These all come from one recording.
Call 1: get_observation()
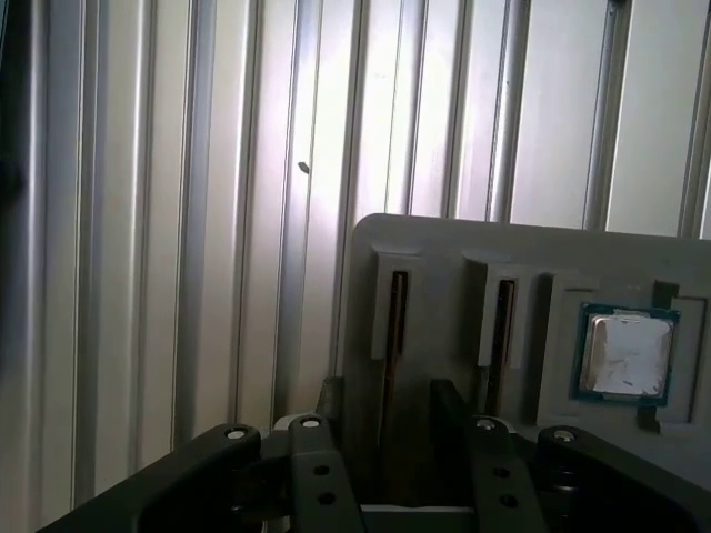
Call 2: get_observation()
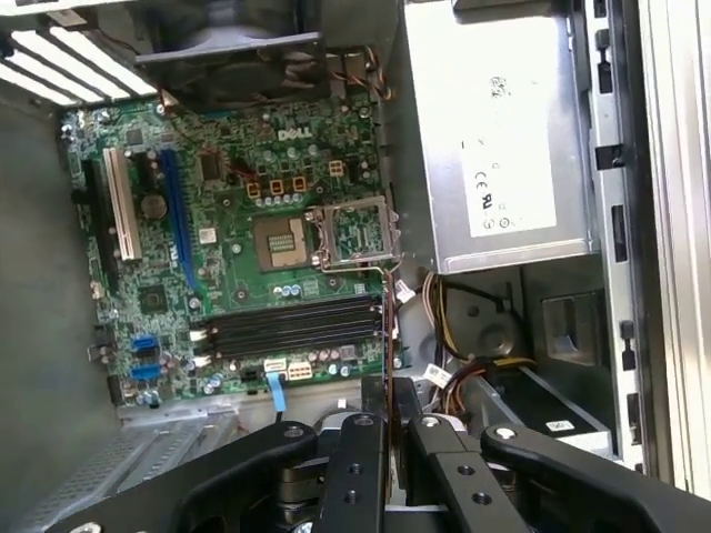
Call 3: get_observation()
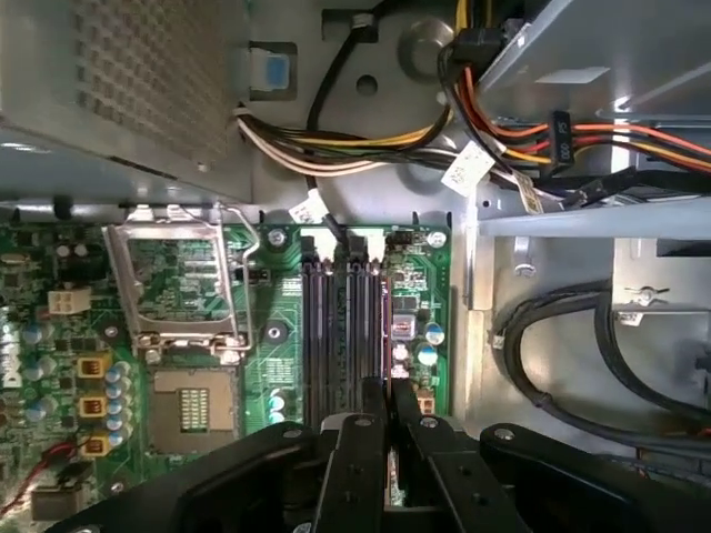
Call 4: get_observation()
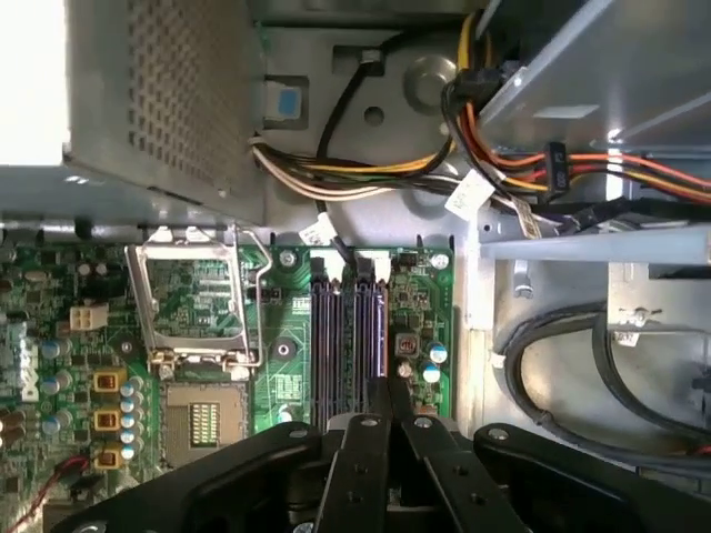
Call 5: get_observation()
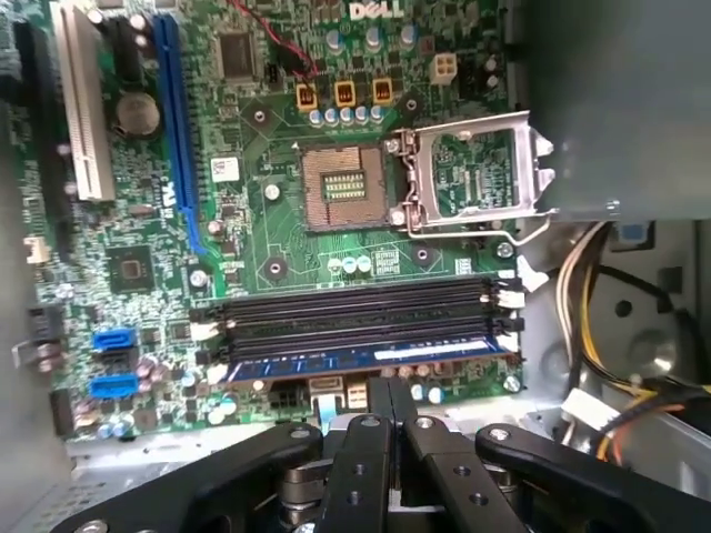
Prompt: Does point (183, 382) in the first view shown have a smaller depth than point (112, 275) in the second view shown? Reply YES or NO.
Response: YES.

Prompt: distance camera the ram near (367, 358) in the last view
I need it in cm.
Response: 20.9 centimetres.

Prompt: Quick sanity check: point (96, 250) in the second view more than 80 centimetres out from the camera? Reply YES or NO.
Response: NO.

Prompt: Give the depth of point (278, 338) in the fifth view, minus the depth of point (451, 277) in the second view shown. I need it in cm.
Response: -14.6 centimetres.

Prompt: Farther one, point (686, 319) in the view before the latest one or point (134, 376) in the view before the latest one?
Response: Point (134, 376) in the view before the latest one.

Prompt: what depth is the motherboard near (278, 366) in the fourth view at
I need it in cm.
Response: 20.9 centimetres.

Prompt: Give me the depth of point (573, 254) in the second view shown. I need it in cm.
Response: 21.6 centimetres.

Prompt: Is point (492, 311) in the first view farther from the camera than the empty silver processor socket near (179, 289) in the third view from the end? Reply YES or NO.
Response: NO.

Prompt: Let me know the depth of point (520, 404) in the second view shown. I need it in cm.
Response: 26.8 centimetres.

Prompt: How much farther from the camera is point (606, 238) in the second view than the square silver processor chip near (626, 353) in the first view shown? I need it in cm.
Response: 4.8 centimetres.

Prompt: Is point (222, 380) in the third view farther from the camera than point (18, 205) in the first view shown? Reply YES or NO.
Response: YES.

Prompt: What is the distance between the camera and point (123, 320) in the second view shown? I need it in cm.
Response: 35.6 centimetres.

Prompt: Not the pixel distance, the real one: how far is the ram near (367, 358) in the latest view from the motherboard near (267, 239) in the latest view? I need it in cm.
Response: 7.7 centimetres.

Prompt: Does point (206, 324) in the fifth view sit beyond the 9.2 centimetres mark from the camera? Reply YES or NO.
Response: YES.

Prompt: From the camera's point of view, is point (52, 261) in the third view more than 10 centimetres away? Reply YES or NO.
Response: YES.

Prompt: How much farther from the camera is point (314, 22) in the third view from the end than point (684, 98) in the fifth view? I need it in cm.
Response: 7.5 centimetres.

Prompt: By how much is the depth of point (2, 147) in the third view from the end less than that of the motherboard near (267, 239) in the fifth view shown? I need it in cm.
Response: 15.4 centimetres.

